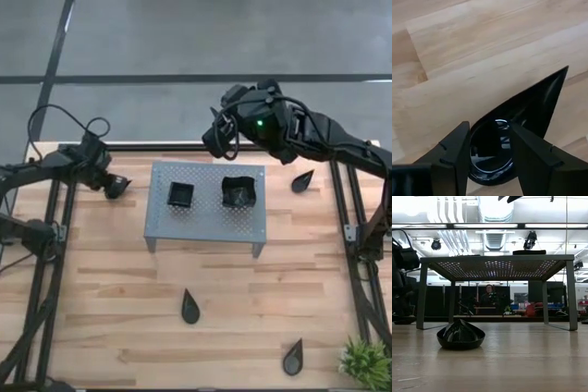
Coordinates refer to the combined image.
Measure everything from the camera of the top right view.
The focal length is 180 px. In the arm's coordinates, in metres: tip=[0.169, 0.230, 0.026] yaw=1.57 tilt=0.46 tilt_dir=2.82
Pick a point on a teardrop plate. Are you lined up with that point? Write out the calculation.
Teardrop plate: at (538, 107)
Where the gripper would land: (488, 128)
Gap right in the image: about 0.033 m
Gap up in the image: about 0.014 m
Image right, in the arm's axes = (cos(yaw), sin(yaw)) = (cos(1.57), sin(1.57)) = (0.001, 1.000)
Image up, in the arm's axes = (-sin(yaw), cos(yaw)) = (-1.000, 0.001)
Move = gap right * image right + gap up * image up = 0.033 * (0.001, 1.000) + 0.014 * (-1.000, 0.001) = (-0.014, 0.033) m
New position = tip + move = (0.169, 0.230) + (-0.014, 0.033) = (0.155, 0.263) m
Distance to move = sqrt((-0.014)^2 + 0.033^2) = 0.036 m
Lined up (within 0.02 m)? 0.036 >= 0.02, so no
